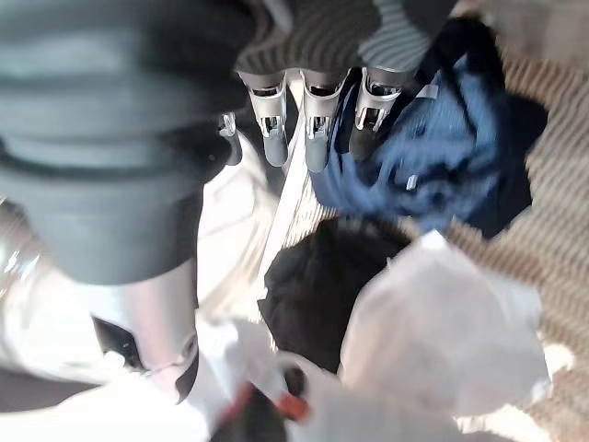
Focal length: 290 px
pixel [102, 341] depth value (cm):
7.8
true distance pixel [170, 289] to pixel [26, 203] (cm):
3.5
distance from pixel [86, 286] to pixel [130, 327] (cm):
1.6
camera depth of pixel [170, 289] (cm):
7.7
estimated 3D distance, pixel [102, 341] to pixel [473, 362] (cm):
24.0
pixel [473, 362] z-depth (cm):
21.2
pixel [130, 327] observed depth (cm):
7.8
